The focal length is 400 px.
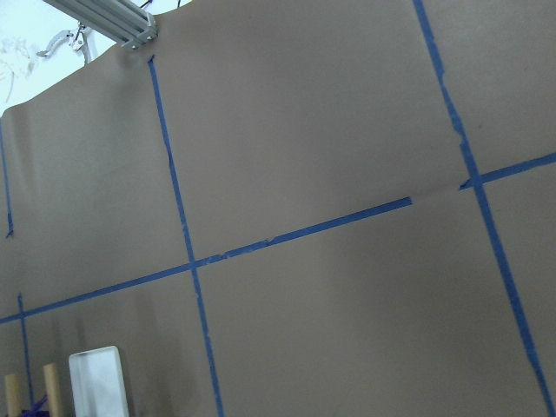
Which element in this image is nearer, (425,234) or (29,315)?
(425,234)

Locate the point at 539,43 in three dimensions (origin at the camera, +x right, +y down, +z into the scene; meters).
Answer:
(0.281, -0.177, 0.431)

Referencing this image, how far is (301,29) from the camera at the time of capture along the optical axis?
1.811 ft

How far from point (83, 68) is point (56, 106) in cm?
9.2

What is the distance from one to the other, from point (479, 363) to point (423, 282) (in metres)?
0.10

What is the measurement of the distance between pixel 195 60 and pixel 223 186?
8.14 inches

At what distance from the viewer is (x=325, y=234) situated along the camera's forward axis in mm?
517

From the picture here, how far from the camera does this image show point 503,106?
1.447 feet

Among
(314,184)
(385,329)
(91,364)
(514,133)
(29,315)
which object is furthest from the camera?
(29,315)

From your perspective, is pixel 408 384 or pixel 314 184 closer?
pixel 408 384

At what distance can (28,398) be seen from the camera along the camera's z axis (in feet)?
2.40

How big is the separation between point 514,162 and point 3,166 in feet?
2.93

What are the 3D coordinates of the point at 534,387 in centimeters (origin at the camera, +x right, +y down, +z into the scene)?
(26.3, 18.6, 41.0)

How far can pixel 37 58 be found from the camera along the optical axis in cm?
93.4

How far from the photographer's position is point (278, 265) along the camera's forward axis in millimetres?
541

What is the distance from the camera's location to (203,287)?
589 millimetres

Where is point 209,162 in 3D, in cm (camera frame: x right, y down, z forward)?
(-10.4, -6.6, 60.0)

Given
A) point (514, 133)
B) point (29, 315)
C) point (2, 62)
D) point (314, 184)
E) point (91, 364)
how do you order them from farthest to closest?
point (2, 62)
point (29, 315)
point (91, 364)
point (314, 184)
point (514, 133)

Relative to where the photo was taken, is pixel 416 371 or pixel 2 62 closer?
pixel 416 371

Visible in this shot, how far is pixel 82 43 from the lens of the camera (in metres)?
0.86

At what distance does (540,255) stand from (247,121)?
0.40 meters

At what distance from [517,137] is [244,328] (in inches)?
16.12

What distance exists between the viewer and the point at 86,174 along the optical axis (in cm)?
70.7
